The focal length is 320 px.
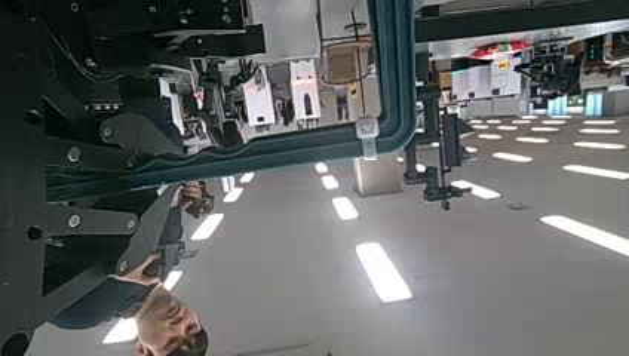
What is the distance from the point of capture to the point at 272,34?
12.215ft

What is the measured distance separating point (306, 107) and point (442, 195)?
4625mm

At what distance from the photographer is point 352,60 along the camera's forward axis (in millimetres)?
3243

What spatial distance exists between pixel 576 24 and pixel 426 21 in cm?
65.0

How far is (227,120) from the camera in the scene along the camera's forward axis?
2511mm

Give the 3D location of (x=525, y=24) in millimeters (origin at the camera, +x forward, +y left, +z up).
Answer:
(1327, -870, 657)

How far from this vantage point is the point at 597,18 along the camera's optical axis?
134.7cm

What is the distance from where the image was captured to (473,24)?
1308 mm

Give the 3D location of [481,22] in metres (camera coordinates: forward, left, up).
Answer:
(1.309, -0.675, 0.653)

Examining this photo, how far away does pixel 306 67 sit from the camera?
597.6 cm

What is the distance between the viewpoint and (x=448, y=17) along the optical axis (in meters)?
1.299

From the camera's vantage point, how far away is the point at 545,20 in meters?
1.336

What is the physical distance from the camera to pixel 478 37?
52.51 inches

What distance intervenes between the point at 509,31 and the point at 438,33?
0.989 feet

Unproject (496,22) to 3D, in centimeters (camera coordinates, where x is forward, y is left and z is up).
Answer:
(131.5, -74.0, 65.7)
